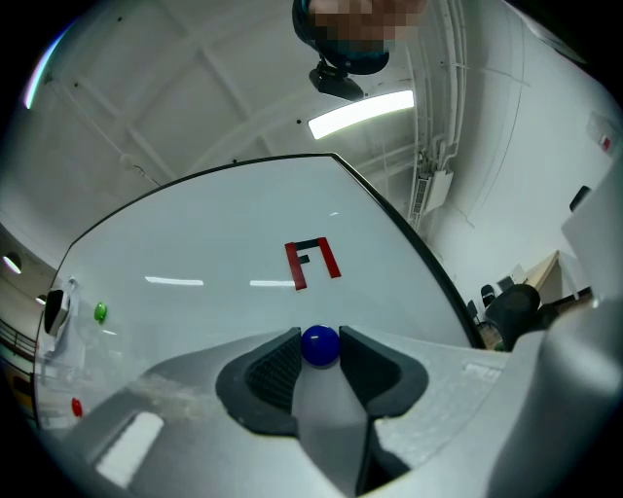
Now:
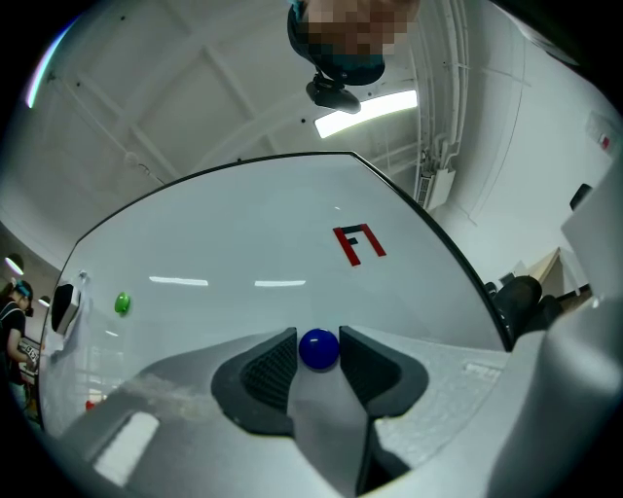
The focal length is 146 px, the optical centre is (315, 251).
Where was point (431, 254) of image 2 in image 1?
[403, 274]
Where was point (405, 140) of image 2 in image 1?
[402, 141]
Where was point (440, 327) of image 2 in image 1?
hidden
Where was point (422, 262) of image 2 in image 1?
[388, 284]
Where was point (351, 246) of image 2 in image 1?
[301, 266]
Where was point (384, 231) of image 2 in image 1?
[346, 247]
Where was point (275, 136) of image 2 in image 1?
[271, 137]
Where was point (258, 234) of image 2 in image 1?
[210, 251]
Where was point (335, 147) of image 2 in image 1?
[329, 148]
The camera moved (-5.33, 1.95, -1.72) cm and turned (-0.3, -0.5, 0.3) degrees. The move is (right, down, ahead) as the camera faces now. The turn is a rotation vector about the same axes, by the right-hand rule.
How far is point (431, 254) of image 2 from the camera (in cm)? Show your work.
In image 1: (403, 274)
Lens distortion: too large to triangulate
Depth ≈ 15.9 cm
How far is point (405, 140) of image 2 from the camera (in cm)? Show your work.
In image 1: (402, 141)
Lens distortion: too large to triangulate
Depth ≈ 193.1 cm
